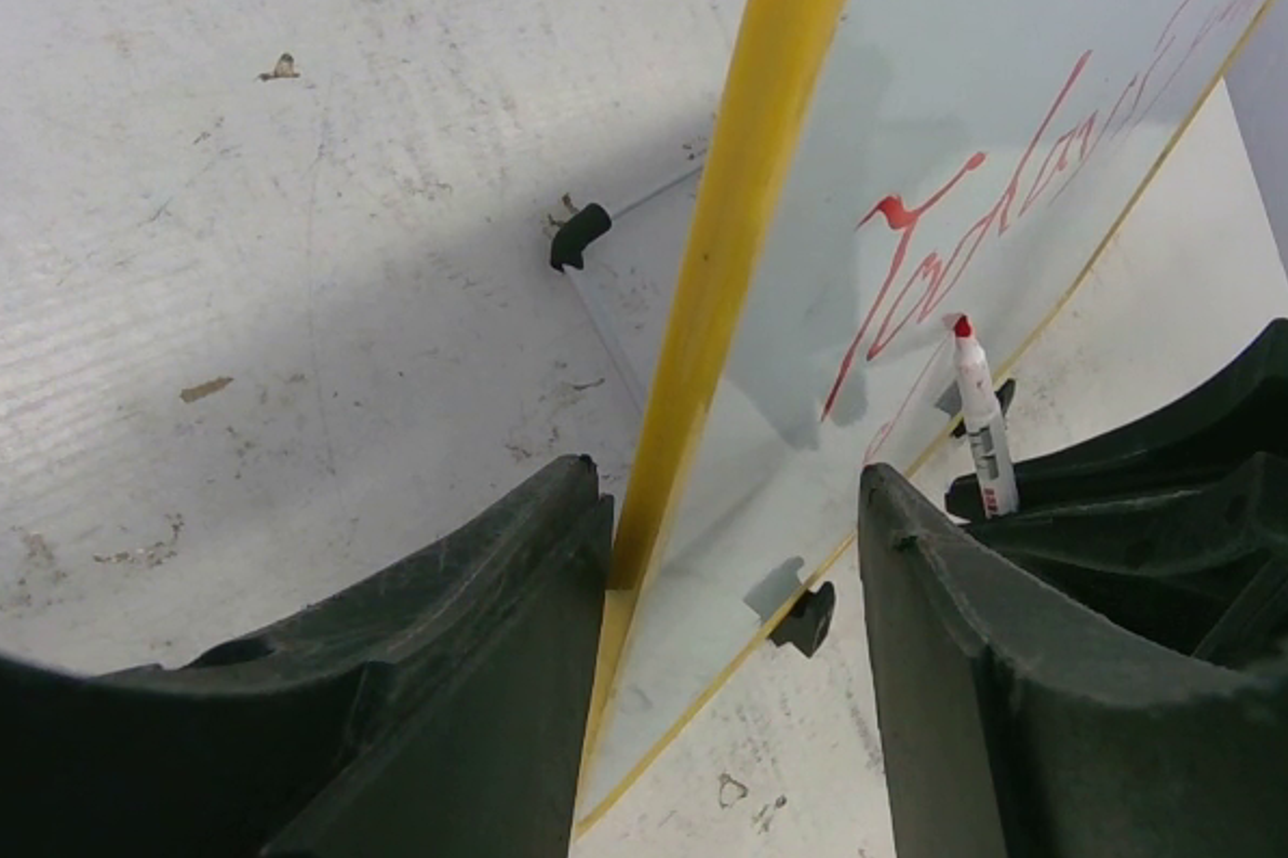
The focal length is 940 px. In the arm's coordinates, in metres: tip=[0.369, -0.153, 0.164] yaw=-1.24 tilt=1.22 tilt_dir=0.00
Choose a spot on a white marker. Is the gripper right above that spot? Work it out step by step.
White marker: at (984, 424)
Going straight down, the gripper lands at: (382, 515)
Offset right in the picture ≈ 0.118 m
Offset up in the picture ≈ 0.025 m
Picture right, in the arm's axes = (cos(yaw), sin(yaw)) = (cos(-1.24), sin(-1.24)) = (0.325, -0.946)
Picture up, in the arm's axes = (-sin(yaw), cos(yaw)) = (0.946, 0.325)
Move = offset right * picture right + offset up * picture up = 0.118 * (0.325, -0.946) + 0.025 * (0.946, 0.325) = (0.062, -0.104) m
Goal = tip + move = (0.369, -0.153) + (0.062, -0.104) = (0.431, -0.257) m
Distance to move = sqrt(0.062^2 + (-0.104)^2) = 0.121 m
Lined up (within 0.02 m)? 0.121 >= 0.02, so no
